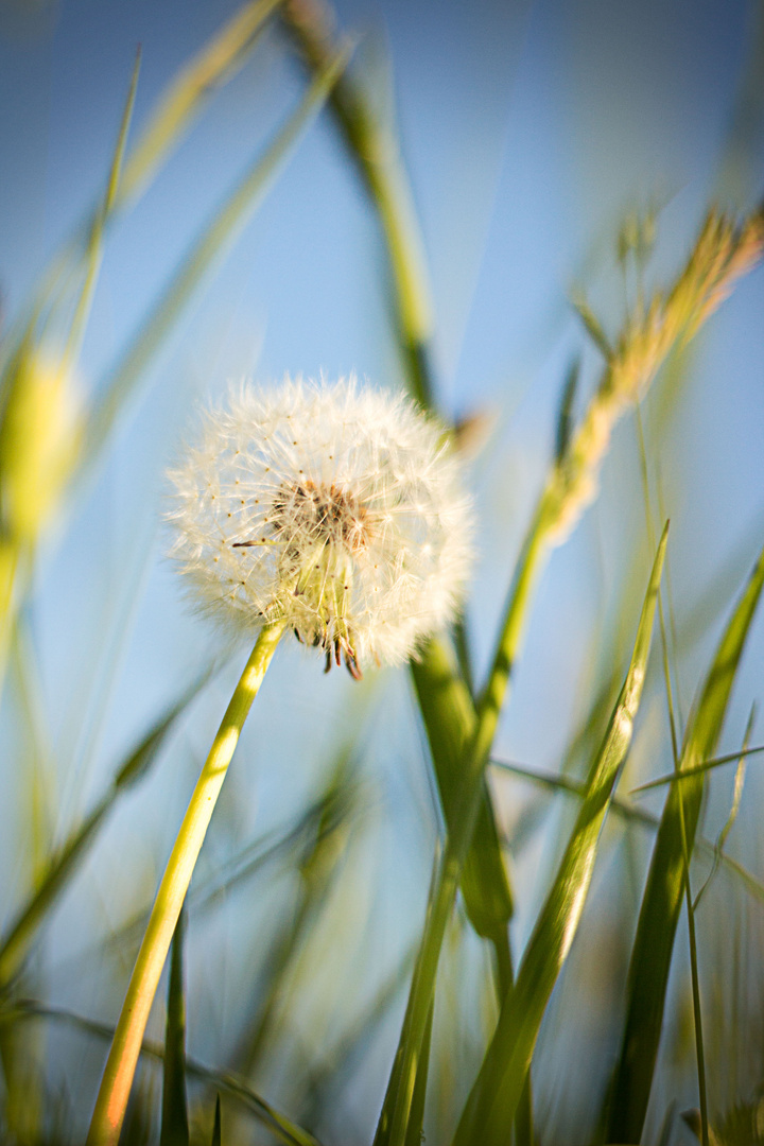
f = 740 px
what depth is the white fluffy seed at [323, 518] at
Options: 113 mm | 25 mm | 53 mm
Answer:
113 mm
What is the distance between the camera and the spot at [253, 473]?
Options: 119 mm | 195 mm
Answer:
119 mm
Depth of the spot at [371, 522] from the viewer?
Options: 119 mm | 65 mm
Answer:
119 mm
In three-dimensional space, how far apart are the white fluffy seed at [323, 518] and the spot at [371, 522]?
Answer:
9 mm
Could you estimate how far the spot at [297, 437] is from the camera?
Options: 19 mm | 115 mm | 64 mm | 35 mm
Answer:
115 mm
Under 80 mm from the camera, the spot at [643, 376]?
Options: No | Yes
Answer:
No
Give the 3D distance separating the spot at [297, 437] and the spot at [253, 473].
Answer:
10 mm
